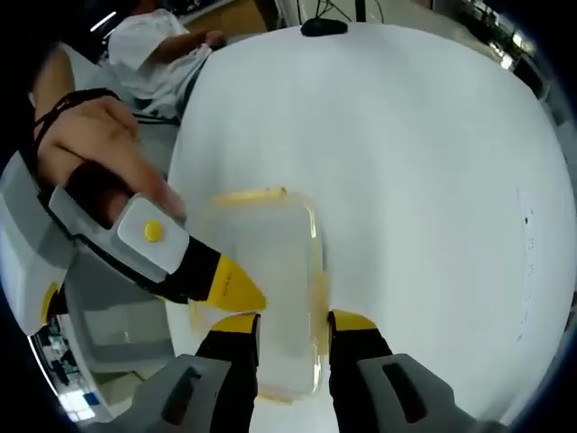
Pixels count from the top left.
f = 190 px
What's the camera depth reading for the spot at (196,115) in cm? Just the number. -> 27.5
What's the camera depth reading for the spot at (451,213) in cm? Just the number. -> 16.6
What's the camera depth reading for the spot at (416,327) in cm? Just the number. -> 15.8
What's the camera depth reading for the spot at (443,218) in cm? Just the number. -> 16.9
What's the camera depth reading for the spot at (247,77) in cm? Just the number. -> 26.4
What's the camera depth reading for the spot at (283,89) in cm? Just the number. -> 23.9
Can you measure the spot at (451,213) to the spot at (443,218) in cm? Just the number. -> 1.5
